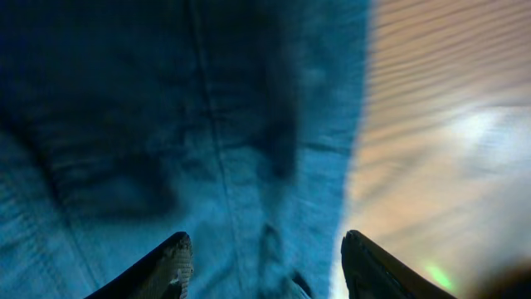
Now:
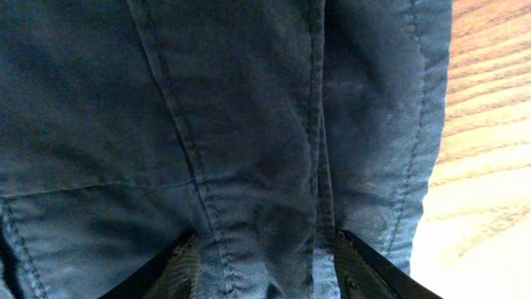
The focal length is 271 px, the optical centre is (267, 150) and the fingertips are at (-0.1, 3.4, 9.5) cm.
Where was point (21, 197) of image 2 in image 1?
[75, 166]
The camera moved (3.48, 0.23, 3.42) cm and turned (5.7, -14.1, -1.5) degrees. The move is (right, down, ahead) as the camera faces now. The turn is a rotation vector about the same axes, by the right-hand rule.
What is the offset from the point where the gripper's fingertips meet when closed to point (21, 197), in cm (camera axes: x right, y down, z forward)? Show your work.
Same point in image 1: (75, 166)
Lens distortion: small
Corrected for the turn = (75, 166) rotated by (-5.7, 14.1, 1.5) degrees = (160, 186)
Parallax in x = 160 - 21 = 139 px
Pixels from centre = 160 - 267 = -107 px
Depth = (focal length * move right - pixels from centre * move ahead) / parallax = (271 * 3.48 - (-107) * 3.42) / 139 = (943.08 - (-365.94)) / 139 = 1309.02 / 139 = 9.4 cm
Right of the camera ~ -8.7 cm
Down from the camera ~ 1.7 cm
From the fingertips = (right, down, depth) - fingertips = (-8.7, 1.7, 9.4) - (-0.1, 3.4, 9.5) = (-8.6, -1.7, -0.1) cm
Between the fingers? no
